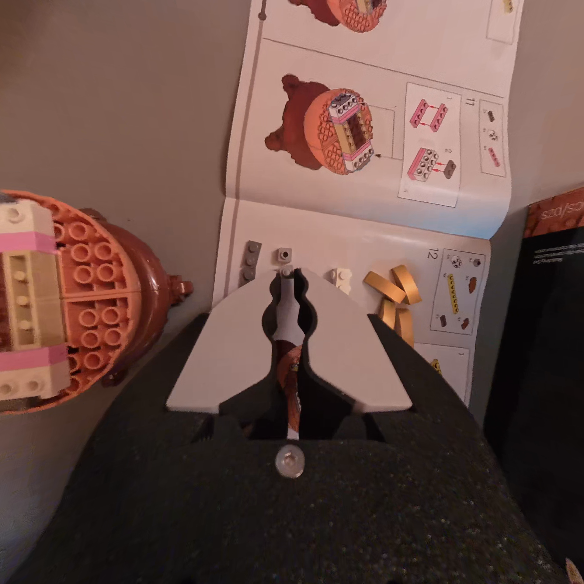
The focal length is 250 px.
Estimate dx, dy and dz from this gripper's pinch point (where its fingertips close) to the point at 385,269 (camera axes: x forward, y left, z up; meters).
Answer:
(0.015, -0.062, 0.004)

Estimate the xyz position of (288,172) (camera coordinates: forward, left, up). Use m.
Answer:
(0.145, 0.002, 0.071)

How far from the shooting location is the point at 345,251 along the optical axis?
156mm

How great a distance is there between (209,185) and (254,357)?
0.384ft

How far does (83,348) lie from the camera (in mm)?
97

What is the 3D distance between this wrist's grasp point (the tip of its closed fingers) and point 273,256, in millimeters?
18

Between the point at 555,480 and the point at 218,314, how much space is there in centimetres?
18.6

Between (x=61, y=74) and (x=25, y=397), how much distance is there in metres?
0.17

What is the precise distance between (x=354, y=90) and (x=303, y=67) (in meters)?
0.03

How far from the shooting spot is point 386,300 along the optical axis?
0.16m

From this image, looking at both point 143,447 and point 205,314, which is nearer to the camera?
point 143,447

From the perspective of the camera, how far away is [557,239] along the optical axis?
5.80 inches

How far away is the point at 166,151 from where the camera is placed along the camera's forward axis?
0.14 m

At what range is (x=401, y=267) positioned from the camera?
0.15m

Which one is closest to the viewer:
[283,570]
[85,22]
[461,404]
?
[283,570]

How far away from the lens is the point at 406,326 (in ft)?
0.51

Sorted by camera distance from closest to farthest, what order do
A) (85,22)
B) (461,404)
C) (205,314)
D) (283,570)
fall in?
(283,570)
(461,404)
(205,314)
(85,22)

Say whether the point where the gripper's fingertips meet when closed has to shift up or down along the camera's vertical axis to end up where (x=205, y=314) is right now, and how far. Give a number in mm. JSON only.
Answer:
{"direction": "down", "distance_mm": 19}

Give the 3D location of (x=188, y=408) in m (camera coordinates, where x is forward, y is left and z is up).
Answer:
(0.063, 0.027, -0.030)

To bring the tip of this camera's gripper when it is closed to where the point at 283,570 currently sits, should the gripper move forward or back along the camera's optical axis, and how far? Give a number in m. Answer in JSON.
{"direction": "back", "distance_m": 0.106}

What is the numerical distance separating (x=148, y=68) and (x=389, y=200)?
162 mm

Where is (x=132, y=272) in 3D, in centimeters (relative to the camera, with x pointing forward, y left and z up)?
(9.7, 6.3, 0.8)

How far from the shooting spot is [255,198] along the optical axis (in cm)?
14.9

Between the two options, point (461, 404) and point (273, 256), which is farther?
point (273, 256)

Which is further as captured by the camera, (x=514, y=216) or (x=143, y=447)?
(x=514, y=216)

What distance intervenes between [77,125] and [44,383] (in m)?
0.14

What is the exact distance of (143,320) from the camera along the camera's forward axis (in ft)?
0.36
